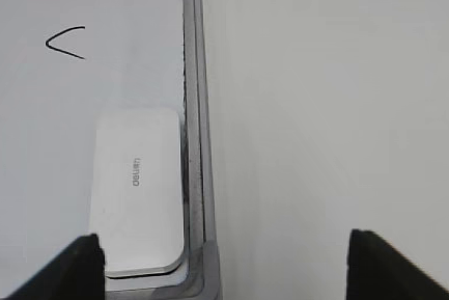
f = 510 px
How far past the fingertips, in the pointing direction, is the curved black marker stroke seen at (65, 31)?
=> Looks like 0.392m.
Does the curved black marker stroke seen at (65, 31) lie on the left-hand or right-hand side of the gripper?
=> From what I can see, left.
